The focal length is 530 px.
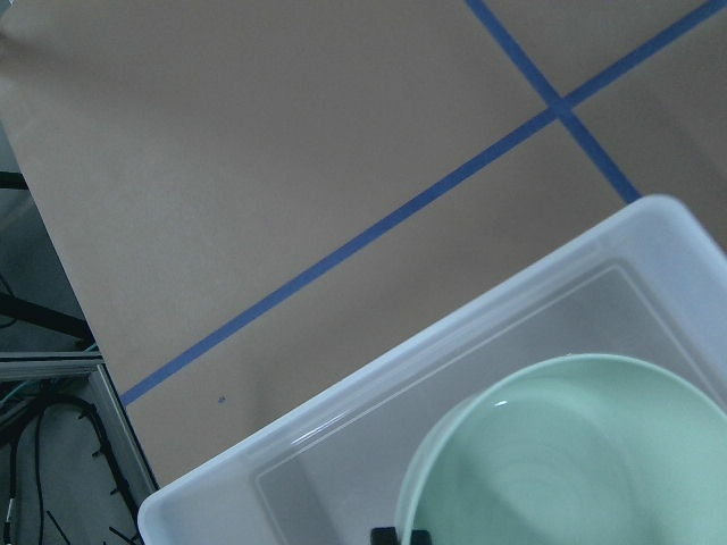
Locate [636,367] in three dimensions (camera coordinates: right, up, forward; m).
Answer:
(0.100, -0.034, 0.194)

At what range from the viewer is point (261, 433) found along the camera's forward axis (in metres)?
0.272

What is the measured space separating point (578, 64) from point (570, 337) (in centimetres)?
18.4

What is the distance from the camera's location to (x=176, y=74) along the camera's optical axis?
44.7 cm

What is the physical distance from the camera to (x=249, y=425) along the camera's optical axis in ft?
1.269

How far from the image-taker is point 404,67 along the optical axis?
1.278 feet

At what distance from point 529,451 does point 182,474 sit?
0.282 metres

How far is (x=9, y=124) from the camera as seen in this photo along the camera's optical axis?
19.41 inches

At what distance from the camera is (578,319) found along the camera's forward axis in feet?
1.092

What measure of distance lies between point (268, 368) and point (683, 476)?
0.269m

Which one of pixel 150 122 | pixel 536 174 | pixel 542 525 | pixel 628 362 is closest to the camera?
pixel 628 362

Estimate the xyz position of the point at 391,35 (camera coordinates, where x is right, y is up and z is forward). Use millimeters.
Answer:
(20, 180, 396)

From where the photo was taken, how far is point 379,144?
387 mm

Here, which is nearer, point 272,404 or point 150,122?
point 272,404

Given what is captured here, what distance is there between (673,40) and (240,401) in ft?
1.262

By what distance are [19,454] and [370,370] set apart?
146.4 cm

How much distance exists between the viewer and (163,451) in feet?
1.327

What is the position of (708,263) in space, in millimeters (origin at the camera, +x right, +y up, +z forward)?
(154, 5, 236)

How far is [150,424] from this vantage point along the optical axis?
0.410 meters

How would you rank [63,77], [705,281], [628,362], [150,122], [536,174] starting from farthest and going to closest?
[63,77] → [150,122] → [536,174] → [705,281] → [628,362]

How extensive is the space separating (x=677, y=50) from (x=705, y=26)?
22mm

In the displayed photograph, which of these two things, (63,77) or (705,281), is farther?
(63,77)

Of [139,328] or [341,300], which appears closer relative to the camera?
[341,300]
